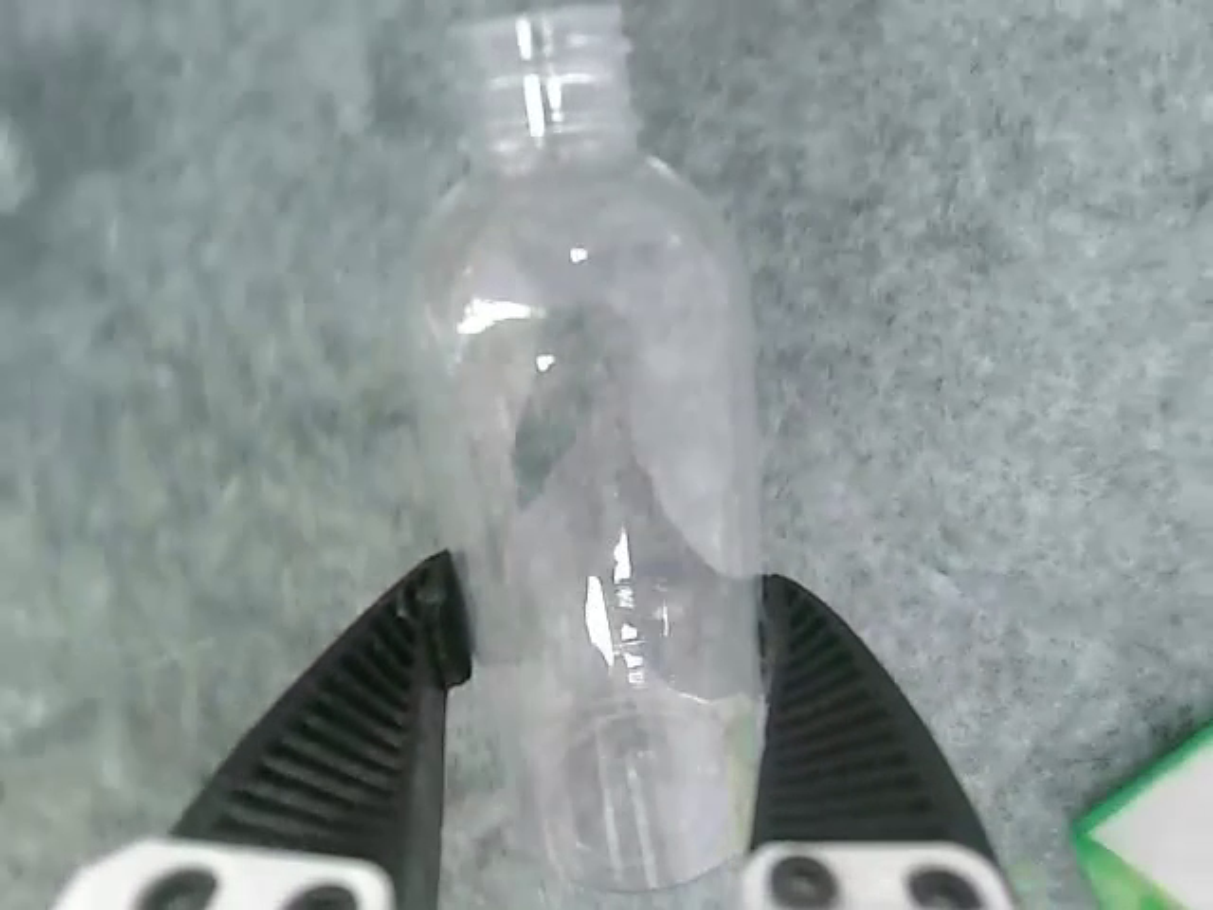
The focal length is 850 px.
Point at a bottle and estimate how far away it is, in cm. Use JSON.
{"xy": [582, 349], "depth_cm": 14.6}
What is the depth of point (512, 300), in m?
0.146
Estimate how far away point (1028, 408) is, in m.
0.187
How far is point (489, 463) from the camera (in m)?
0.149
